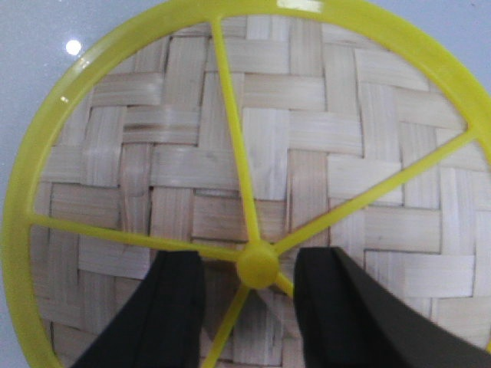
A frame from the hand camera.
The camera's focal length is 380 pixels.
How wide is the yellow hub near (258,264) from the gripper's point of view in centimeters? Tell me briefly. Around 1.4 cm across.
